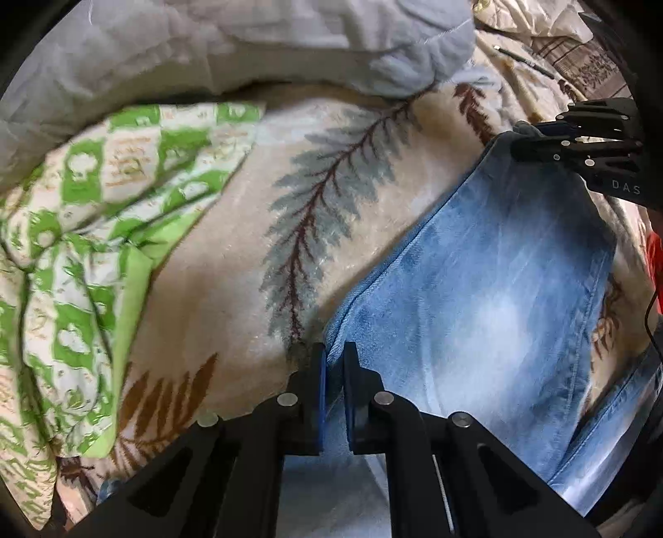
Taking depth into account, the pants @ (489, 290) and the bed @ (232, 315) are 15.8 centimetres apart.
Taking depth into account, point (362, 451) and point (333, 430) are 6.0 centimetres apart.
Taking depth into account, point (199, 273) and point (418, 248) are 13.4 centimetres apart.
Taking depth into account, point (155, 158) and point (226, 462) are 17.0 centimetres apart.
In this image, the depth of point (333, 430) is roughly 11.8 centimetres.
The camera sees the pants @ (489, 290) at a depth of 13.7 centimetres.
